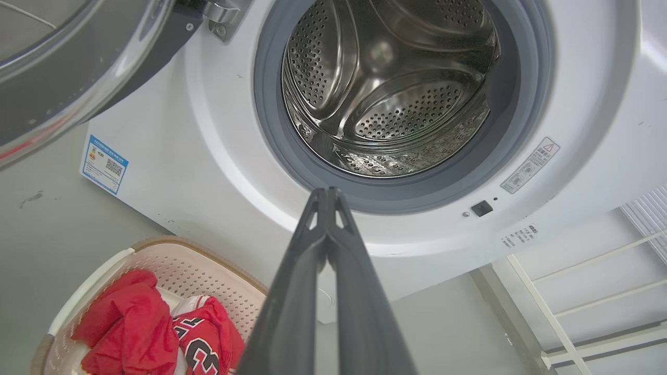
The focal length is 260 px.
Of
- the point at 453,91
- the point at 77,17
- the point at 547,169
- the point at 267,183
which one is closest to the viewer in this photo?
the point at 77,17

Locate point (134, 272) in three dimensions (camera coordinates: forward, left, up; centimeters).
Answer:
(38.0, 29.5, -13.7)

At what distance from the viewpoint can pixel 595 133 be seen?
283 millimetres

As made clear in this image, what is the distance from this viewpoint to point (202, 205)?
44.7 cm

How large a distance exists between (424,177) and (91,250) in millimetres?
573

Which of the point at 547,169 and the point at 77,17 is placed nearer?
the point at 77,17

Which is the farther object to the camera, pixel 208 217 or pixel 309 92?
pixel 309 92

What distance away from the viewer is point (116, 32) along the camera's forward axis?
13.6cm

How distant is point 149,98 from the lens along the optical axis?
13.35 inches

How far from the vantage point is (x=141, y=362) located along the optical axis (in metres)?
0.312

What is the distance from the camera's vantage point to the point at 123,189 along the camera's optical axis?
0.459 metres

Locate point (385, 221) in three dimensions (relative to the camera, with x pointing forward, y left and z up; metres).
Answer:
(0.427, -0.090, -0.066)

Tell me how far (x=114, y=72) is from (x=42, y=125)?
0.052 m

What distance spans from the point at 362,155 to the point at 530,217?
0.460m

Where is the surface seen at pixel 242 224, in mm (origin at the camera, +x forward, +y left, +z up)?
(457, 157, -77)

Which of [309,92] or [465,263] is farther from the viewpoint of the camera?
[309,92]

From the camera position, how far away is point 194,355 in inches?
14.38

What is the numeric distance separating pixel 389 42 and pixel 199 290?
2.178ft

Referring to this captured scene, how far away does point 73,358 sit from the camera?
31.9cm

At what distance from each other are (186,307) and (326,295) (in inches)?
10.38

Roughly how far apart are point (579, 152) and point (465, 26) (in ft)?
1.304

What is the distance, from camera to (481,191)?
14.42 inches

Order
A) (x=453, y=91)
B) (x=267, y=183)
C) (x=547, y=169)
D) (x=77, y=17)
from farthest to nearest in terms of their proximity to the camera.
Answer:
(x=453, y=91) → (x=267, y=183) → (x=547, y=169) → (x=77, y=17)
